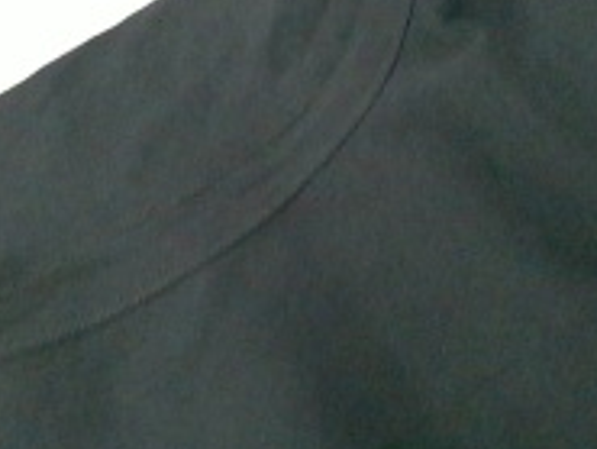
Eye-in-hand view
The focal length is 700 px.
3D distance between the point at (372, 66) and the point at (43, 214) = 12 centimetres
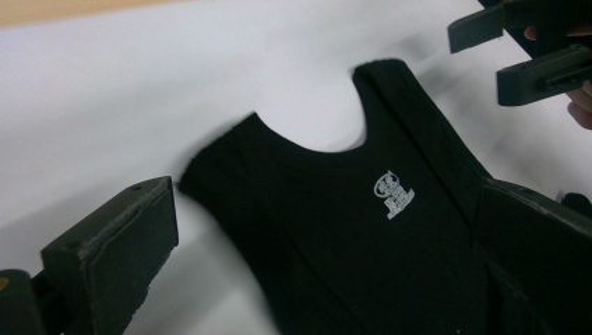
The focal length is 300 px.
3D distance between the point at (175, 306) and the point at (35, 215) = 6 centimetres
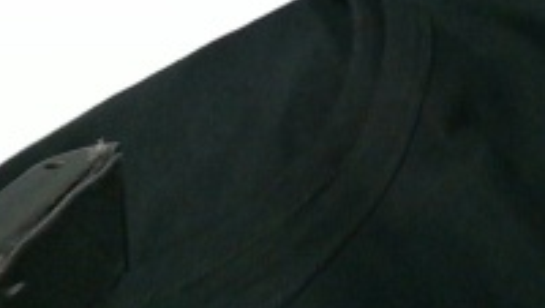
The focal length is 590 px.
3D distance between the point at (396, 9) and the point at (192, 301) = 13 centimetres
